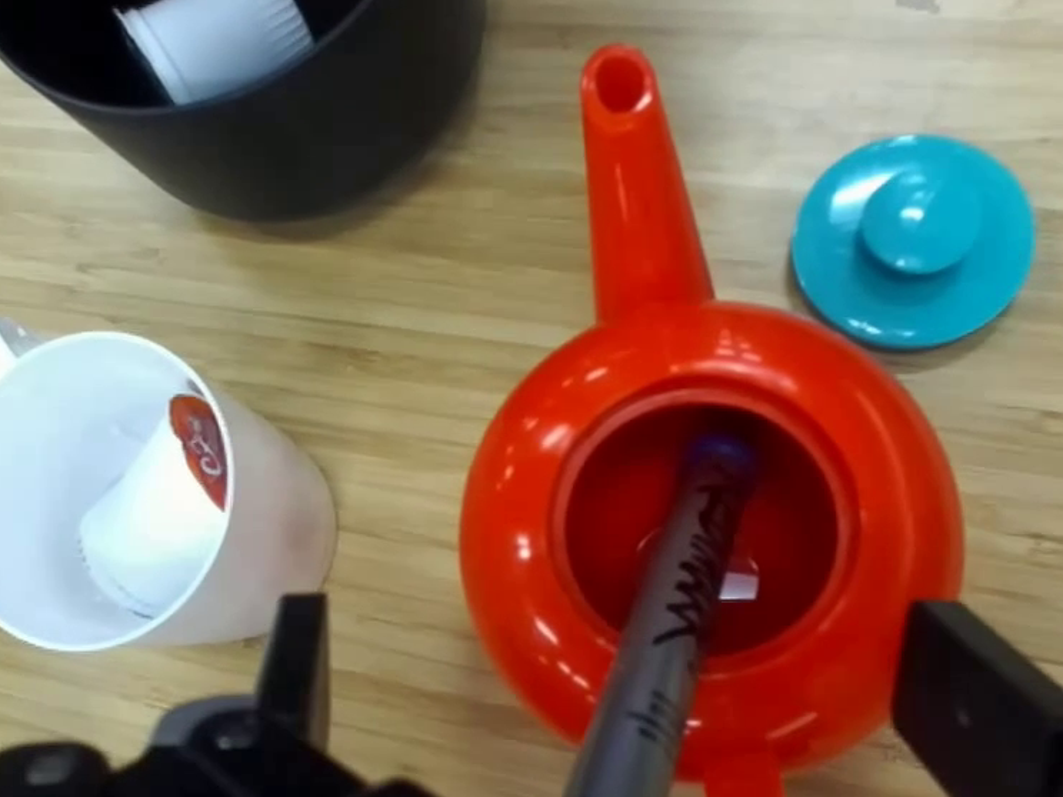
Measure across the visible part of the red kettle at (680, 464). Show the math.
True size ~ 9.2 cm
Endpoints: (475, 626), (842, 339)
Apparent size = sqrt((842 - 475)**2 + (626 - 339)**2) = 466 px
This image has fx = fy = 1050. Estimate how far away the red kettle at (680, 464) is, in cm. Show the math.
Distance from the camera = focal length * true size / apparent size = 1050 * 9.2 / 466 = 20.7 cm
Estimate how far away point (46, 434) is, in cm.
25.8
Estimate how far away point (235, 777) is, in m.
0.107
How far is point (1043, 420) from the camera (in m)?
0.263
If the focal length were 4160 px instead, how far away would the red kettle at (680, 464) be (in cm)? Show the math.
Distance from the camera = focal length * true size / apparent size = 4160 * 9.2 / 466 = 82.1 cm
